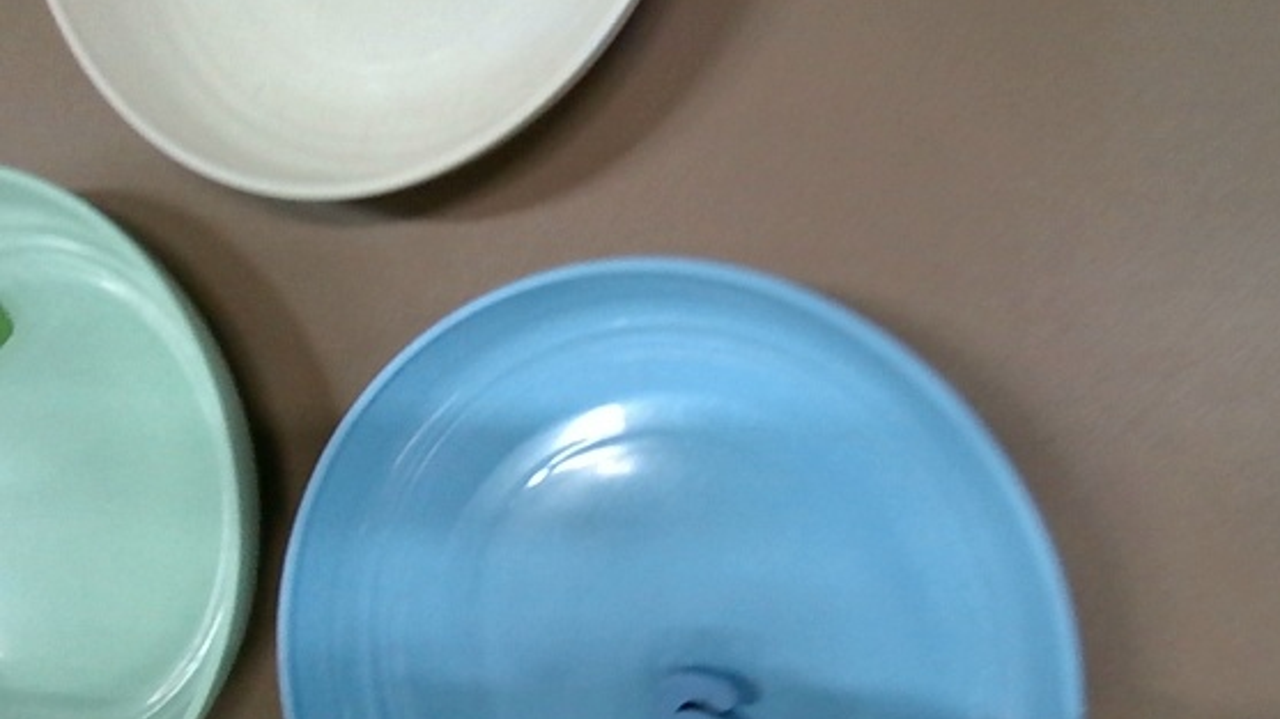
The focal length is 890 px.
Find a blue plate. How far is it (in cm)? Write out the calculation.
Position in the image: (690, 478)
Opposite edges: (279, 632), (1076, 632)
Apparent size = 1076 - 279 = 797 px
Actual size ≈ 19.6 cm
Distance from the camera = focal length · actual size / apparent size = 890 · 19.6 / 797 = 21.9 cm
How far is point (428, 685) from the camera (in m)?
0.24
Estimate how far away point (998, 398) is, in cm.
20.9
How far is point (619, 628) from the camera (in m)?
0.23
